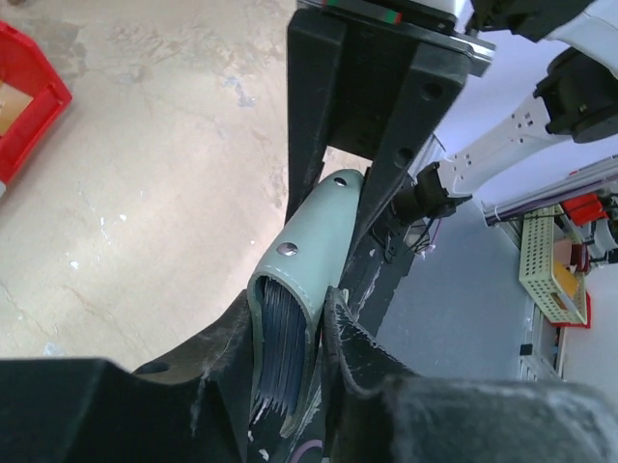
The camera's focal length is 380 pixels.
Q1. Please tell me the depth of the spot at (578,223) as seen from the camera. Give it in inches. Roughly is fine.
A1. 44 inches

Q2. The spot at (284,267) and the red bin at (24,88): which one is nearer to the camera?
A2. The spot at (284,267)

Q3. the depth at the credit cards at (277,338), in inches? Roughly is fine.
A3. 5 inches

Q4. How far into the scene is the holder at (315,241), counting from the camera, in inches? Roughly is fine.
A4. 6 inches

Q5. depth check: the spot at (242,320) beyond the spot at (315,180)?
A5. Nope

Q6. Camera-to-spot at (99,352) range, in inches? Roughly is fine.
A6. 15 inches

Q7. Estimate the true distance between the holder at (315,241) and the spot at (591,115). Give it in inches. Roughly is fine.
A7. 16 inches

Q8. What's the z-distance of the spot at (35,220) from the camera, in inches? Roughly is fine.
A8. 15 inches

